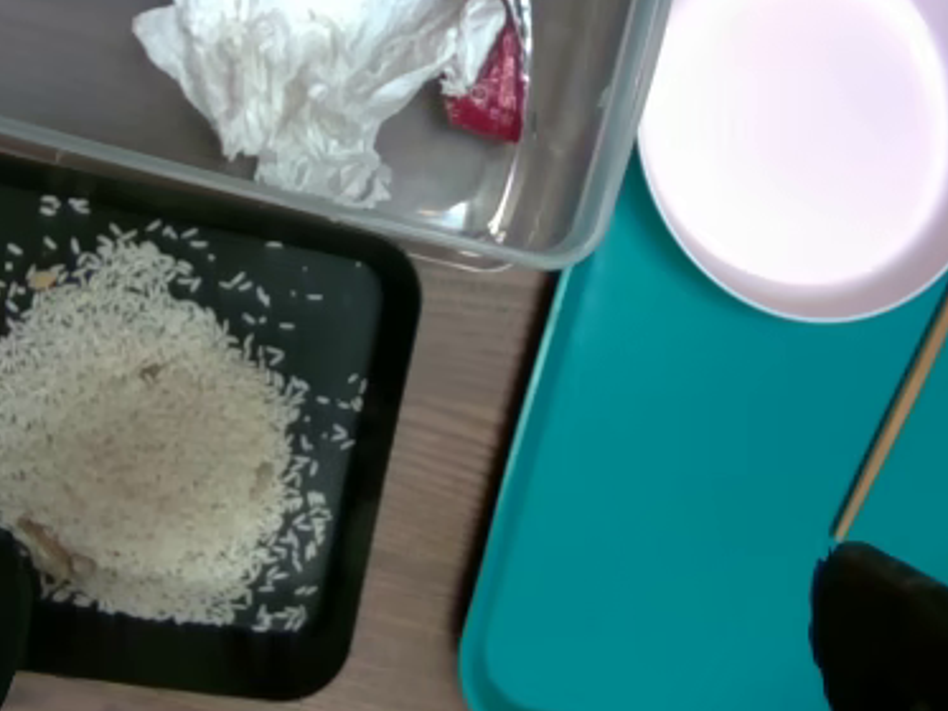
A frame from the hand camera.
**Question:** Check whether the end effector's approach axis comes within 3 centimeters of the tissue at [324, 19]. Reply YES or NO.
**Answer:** NO

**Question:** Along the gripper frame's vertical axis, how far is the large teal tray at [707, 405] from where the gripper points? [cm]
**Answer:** You'd move 15.1 centimeters down.

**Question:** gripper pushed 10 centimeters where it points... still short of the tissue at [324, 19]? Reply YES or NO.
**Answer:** YES

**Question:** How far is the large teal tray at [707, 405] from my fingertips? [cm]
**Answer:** It's 32.6 centimeters.

